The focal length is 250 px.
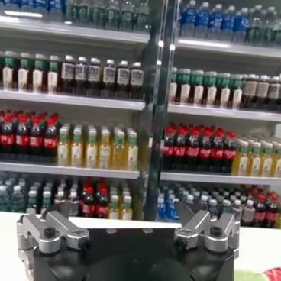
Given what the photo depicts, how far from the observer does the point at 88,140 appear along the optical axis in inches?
51.47

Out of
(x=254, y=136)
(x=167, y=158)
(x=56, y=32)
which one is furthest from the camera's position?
(x=254, y=136)

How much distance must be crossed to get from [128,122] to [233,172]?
2.204 feet

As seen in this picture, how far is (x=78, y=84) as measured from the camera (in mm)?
1280

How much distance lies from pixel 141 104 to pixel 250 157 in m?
0.682

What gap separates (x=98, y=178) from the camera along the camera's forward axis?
148.2cm

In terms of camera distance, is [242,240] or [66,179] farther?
[66,179]

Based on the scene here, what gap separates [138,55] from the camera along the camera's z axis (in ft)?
4.907

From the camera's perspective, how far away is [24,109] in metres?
1.478

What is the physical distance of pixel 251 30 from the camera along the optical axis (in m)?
1.477

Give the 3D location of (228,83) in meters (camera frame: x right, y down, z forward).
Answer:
(0.475, -0.310, 1.449)

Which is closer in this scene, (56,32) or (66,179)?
(56,32)

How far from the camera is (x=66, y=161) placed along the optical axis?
1277 mm

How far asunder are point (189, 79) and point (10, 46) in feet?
3.543

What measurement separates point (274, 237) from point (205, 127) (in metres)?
1.114

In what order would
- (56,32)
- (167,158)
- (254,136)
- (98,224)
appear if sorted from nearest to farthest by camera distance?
(98,224), (56,32), (167,158), (254,136)

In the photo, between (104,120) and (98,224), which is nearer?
(98,224)

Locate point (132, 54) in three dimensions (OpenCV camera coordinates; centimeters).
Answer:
(-5.3, -51.3, 152.2)

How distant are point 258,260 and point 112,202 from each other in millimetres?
905

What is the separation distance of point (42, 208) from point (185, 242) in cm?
126.2

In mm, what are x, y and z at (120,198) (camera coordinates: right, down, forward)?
(-119, 329, 1430)

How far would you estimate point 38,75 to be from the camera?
1227mm

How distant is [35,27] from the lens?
1179 millimetres
